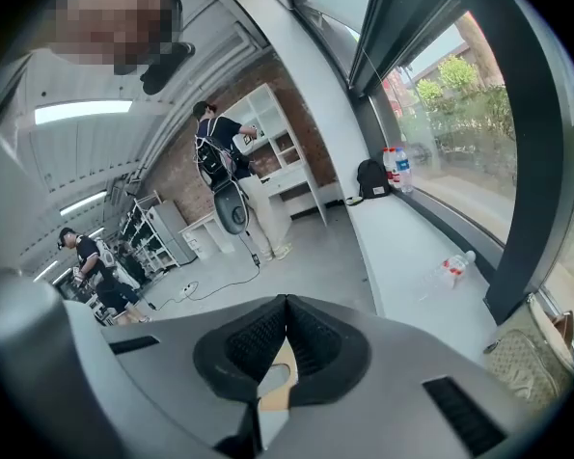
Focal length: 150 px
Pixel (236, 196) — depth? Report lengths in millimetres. About 1141 millimetres.
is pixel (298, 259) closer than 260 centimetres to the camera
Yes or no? Yes.
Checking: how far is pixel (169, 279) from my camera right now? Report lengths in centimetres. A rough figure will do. Looks like 266 centimetres.
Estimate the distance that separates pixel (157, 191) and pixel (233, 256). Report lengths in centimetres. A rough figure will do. Estimated: 299 centimetres.
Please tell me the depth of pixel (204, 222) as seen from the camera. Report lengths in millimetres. I'd say 2230 millimetres.
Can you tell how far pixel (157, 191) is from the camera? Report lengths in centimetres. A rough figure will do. Maybe 294 centimetres.
